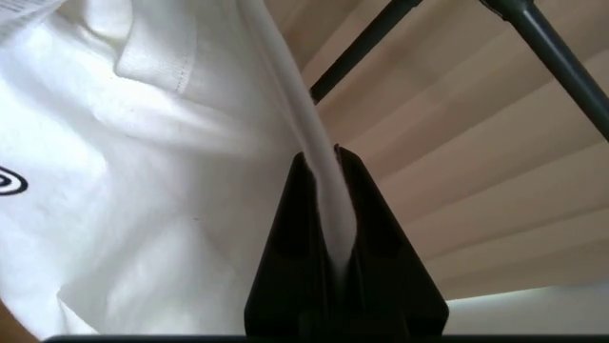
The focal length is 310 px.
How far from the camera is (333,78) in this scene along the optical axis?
349 mm
